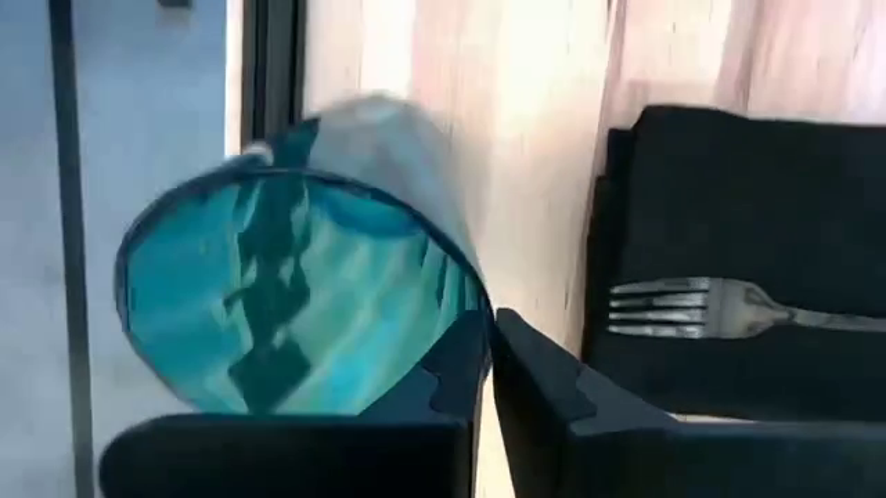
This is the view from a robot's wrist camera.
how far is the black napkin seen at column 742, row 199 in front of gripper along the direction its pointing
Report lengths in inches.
Approximately 3.0 inches.
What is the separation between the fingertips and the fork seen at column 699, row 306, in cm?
Approximately 12.2 centimetres.
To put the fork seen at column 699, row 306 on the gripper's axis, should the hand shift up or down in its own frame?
Down.
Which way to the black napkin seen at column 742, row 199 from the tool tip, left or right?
Right.
